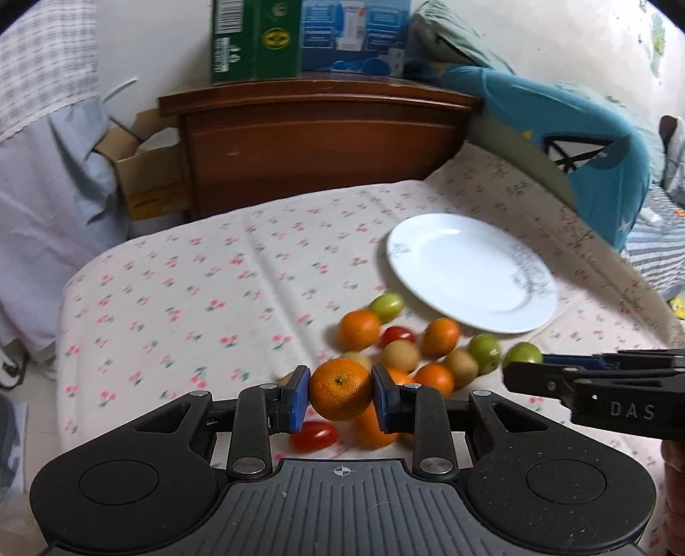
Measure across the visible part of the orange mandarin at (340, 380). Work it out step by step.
Physical size ~ 2.9 cm
Edges: (340, 357), (340, 421)
Apparent size = 421 - 357 = 64 px
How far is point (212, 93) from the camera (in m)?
0.31
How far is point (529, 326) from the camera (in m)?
0.27
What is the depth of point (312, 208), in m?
0.41
